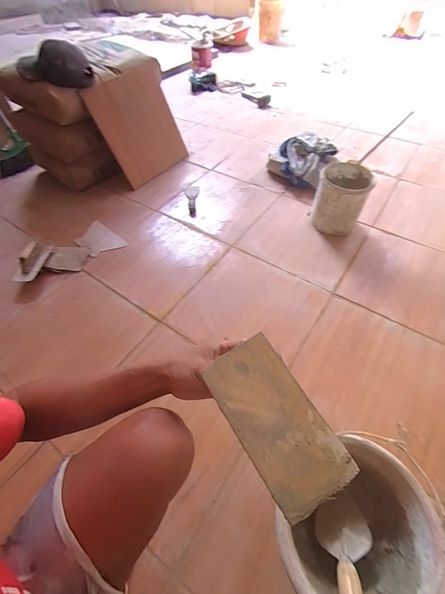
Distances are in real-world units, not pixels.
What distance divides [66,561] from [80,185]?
1.360 m

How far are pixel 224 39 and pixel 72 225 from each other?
197.7cm

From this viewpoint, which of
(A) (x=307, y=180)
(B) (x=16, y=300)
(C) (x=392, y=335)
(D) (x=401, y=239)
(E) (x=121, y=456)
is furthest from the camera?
(A) (x=307, y=180)

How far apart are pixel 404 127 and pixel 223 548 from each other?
1.896 m

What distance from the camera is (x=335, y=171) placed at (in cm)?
96.5

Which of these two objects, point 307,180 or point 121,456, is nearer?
point 121,456

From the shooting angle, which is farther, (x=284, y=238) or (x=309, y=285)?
(x=284, y=238)

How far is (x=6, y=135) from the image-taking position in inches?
50.62

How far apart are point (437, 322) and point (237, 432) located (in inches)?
31.24

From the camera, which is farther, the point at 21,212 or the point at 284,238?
the point at 21,212

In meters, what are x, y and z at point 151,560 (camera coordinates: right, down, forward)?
(-0.136, 0.499, 0.511)

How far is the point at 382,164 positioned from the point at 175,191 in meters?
0.975

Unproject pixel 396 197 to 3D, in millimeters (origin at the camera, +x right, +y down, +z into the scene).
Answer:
(725, -415, 1119)

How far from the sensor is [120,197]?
118.6 centimetres

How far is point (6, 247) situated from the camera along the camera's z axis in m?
1.007

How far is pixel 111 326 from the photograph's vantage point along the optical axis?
80.7 cm

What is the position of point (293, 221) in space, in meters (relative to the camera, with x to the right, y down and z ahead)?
(0.279, -0.295, 1.054)

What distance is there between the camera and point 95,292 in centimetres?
87.4

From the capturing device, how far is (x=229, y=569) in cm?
50.0

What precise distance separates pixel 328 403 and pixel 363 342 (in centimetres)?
20.7

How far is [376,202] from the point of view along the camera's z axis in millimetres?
1080

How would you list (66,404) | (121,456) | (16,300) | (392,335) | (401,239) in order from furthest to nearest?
(401,239)
(16,300)
(392,335)
(66,404)
(121,456)

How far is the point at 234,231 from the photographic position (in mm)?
1050
